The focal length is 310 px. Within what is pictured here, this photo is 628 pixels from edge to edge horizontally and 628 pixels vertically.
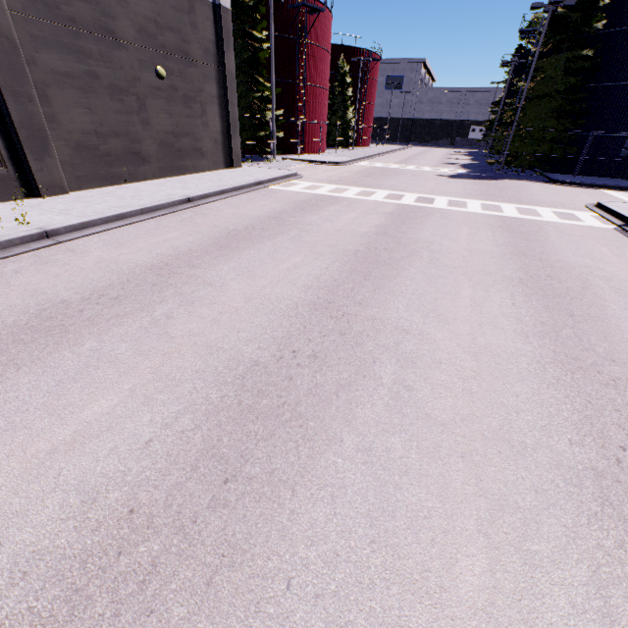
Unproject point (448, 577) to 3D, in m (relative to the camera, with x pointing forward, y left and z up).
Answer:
(2.24, -0.96, -1.88)

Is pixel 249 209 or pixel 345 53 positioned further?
pixel 345 53

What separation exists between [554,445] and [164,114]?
58.9 feet

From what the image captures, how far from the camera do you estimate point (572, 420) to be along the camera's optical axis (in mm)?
3535

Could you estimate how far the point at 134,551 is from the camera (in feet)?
7.52

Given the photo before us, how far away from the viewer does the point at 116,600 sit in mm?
2061

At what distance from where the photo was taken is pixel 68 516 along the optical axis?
2.48 meters

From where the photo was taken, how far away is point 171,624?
197 cm

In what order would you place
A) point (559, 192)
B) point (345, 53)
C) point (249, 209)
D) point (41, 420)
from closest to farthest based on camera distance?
point (41, 420) → point (249, 209) → point (559, 192) → point (345, 53)

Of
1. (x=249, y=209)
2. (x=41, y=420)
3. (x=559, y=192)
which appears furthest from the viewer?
(x=559, y=192)

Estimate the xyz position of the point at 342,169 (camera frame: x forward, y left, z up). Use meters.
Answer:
(24.03, -2.22, 11.08)

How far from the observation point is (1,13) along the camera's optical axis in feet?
28.6

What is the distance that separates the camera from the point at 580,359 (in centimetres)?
452

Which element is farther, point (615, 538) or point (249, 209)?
point (249, 209)

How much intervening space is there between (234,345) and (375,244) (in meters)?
5.56

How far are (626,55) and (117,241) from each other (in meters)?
33.7

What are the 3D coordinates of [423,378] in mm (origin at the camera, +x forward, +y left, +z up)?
(4035, -1406, -826)

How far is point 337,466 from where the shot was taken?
116 inches

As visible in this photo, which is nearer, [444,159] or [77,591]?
[77,591]

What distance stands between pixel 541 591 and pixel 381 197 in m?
14.5

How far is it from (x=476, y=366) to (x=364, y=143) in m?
55.8

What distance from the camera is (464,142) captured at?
233 ft

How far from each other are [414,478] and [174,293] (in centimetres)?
486
